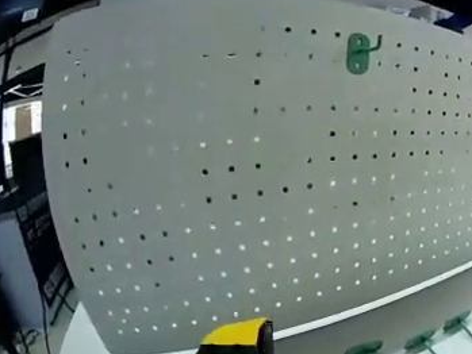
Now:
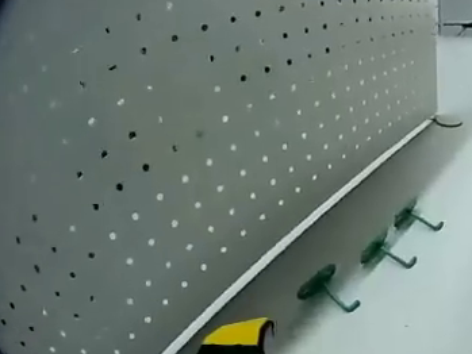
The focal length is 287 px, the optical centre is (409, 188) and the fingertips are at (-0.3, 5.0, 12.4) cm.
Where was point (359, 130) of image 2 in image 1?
[440, 228]
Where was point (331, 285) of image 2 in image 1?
out of view
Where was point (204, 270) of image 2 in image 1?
[277, 306]
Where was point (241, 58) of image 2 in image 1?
[351, 143]
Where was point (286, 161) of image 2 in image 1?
[353, 237]
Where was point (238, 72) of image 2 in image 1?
[346, 153]
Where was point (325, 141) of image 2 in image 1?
[407, 228]
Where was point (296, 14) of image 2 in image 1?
[406, 119]
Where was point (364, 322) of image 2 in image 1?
out of view
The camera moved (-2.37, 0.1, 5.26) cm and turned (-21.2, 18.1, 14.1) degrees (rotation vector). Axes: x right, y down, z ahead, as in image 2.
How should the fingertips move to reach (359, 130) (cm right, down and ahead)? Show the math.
Match in image 1: (440, 228)
Lens distortion: too large to triangulate
Estimated depth ≈ 35.3 cm
Right of the camera ≈ -6.3 cm
Down from the camera ≈ -7.3 cm
Offset = (right, down, depth) - fingertips = (-6.3, -7.3, 35.3) - (-0.3, 5.0, 12.4) = (-6.0, -12.3, 22.9) cm
Between the fingers? no
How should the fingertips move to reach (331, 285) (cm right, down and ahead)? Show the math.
Match in image 1: out of view, so can't triangulate
Estimated depth ≈ 24.8 cm
Right of the camera ≈ -7.2 cm
Down from the camera ≈ 9.0 cm
Offset = (right, down, depth) - fingertips = (-7.2, 9.0, 24.8) - (-0.3, 5.0, 12.4) = (-6.9, 4.0, 12.4) cm
Between the fingers? no
